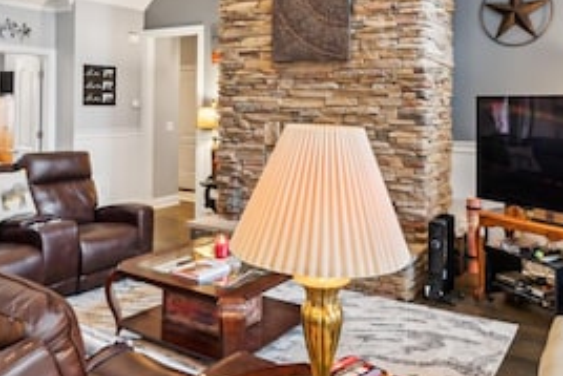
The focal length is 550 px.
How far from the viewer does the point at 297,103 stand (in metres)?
4.66

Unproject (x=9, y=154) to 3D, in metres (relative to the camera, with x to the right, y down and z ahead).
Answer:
(-3.95, -0.54, 7.99)

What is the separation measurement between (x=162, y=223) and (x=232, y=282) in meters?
3.76

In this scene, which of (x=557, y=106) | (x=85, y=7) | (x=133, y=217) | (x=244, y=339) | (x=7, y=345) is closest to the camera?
(x=7, y=345)

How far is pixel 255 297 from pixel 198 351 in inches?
16.4

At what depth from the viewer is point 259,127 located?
4.90 meters

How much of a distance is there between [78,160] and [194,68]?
4.34 m

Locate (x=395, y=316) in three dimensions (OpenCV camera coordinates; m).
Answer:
(0.74, 0.79, 3.77)

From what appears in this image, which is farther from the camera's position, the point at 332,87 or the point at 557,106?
the point at 332,87

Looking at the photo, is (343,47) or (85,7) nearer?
(343,47)

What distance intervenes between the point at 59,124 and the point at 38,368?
235 inches

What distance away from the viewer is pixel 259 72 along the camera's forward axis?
4.83 m

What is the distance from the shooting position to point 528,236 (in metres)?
4.44

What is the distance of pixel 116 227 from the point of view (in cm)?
420

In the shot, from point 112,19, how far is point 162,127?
1598mm

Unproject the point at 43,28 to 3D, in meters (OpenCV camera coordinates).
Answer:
(-2.95, -1.99, 6.56)

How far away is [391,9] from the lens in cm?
407

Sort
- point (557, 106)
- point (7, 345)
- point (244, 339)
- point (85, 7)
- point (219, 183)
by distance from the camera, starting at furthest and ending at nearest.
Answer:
point (85, 7) → point (219, 183) → point (557, 106) → point (244, 339) → point (7, 345)

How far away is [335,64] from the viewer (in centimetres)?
440

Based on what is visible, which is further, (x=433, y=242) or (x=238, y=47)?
(x=238, y=47)

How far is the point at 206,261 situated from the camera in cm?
319

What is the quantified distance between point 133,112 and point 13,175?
326cm

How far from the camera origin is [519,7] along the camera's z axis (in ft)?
14.4
